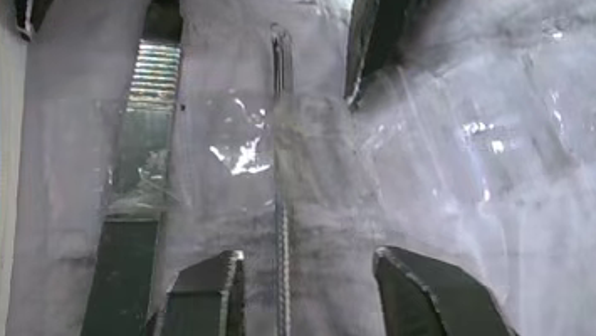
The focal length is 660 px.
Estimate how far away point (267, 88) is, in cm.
15.2
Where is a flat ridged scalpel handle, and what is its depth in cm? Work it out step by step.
Location: (131, 224)
Endpoints: (111, 174), (166, 184)
Span in pixels = sqrt((166 - 111)^2 + (184 - 174)^2) = 56 px
Real span: about 1.1 cm
Distance = focal length * real span / span in pixels = 660 * 1.1 / 56 = 13.0 cm
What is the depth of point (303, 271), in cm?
12.6
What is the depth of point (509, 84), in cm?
14.5
